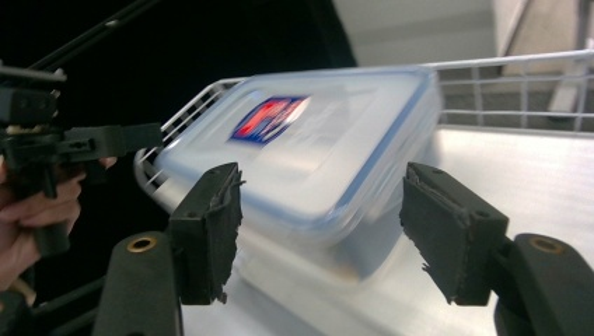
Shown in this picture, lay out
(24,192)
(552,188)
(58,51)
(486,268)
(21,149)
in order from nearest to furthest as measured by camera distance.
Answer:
(486,268) < (21,149) < (24,192) < (552,188) < (58,51)

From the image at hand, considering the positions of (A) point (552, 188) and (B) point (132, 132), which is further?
(A) point (552, 188)

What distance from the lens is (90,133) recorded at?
0.723ft

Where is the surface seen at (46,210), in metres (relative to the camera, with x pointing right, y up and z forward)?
(-0.230, -0.040, 0.278)

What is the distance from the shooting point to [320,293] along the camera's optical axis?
1.285ft

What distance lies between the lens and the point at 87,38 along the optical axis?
0.667m

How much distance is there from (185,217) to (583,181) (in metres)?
0.449

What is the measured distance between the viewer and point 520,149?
408mm

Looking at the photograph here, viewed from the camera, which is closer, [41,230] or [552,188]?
[41,230]

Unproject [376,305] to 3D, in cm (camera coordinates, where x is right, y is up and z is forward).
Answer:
(9.2, -15.9, 34.9)

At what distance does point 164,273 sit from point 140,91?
825mm

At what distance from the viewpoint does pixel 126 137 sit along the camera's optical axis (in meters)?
0.272

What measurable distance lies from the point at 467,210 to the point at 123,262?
0.262 ft

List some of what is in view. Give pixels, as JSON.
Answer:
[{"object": "box", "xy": [308, 140]}]

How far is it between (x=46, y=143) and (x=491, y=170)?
0.479 metres

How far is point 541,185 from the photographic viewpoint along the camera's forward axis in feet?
1.195

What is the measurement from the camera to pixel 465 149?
1.464ft

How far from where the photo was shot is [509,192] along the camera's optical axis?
1.227ft
